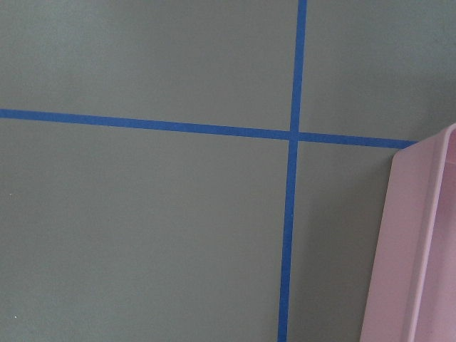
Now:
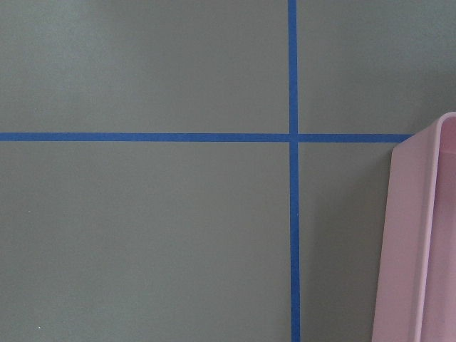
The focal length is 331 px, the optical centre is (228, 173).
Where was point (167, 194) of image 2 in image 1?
[159, 186]
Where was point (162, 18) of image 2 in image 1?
[164, 0]
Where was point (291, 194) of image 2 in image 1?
[287, 194]
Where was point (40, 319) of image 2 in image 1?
[16, 308]
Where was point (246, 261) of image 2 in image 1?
[237, 260]
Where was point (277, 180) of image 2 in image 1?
[274, 179]
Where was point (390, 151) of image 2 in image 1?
[390, 157]
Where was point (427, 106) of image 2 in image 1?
[431, 113]
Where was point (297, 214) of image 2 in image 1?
[292, 215]
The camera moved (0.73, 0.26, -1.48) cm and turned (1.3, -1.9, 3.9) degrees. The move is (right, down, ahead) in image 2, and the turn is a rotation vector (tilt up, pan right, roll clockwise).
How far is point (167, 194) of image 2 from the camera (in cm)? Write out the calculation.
Same point in image 1: (159, 186)
Lens distortion: small
Without the rotation = (159, 186) rotated by (-1.3, 1.9, -3.9) degrees = (172, 198)
Disparity in x = 172 - 167 = 5 px, too small to triangulate
Depth by eye ≈ 37.9 cm
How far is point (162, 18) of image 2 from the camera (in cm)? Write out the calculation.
Same point in image 1: (164, 0)
Lens distortion: small
Without the rotation = (164, 0) rotated by (-1.3, 1.9, -3.9) degrees = (165, 15)
Disparity in x = 165 - 162 = 3 px, too small to triangulate
Depth by eye ≈ 39.5 cm
